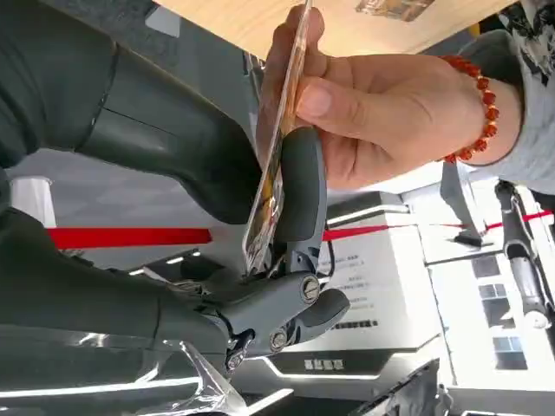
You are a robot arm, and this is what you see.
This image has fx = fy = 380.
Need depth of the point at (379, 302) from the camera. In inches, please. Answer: 201.1 inches or so.
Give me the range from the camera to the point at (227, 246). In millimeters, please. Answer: 1084 millimeters, roughly.
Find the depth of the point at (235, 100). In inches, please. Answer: Maybe 48.2 inches.
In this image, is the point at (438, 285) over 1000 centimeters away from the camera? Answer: No.
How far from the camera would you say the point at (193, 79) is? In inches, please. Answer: The depth is 46.7 inches.
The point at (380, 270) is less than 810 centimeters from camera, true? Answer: Yes.
